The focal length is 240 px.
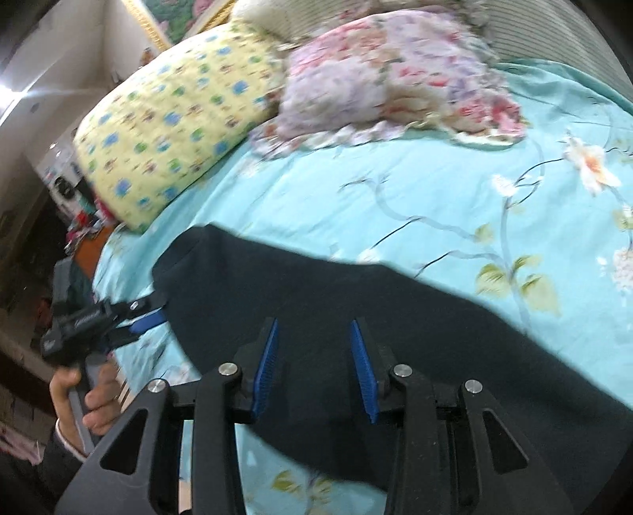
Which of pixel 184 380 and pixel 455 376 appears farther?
pixel 184 380

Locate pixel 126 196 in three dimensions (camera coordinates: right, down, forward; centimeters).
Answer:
(-35.7, -12.2, 34.8)

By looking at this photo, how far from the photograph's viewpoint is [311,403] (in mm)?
132

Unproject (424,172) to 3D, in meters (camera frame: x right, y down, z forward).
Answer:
(0.127, -0.103, 0.248)

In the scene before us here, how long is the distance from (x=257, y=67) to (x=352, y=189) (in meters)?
0.39

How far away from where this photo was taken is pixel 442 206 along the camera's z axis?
8.55 inches

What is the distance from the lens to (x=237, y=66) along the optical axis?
381 millimetres

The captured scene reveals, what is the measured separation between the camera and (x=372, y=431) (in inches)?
4.36

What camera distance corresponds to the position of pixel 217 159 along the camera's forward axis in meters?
0.45

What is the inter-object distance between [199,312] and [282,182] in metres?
0.23

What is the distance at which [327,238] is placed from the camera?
0.26 metres

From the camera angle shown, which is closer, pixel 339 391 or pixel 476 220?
pixel 339 391

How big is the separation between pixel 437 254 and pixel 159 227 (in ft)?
1.55

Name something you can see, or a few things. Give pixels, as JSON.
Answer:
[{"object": "pants", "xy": [355, 284]}]

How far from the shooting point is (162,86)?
0.34 meters

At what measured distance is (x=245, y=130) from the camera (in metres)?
0.45

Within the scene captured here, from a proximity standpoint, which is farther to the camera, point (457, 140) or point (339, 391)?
point (457, 140)

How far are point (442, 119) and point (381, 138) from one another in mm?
95
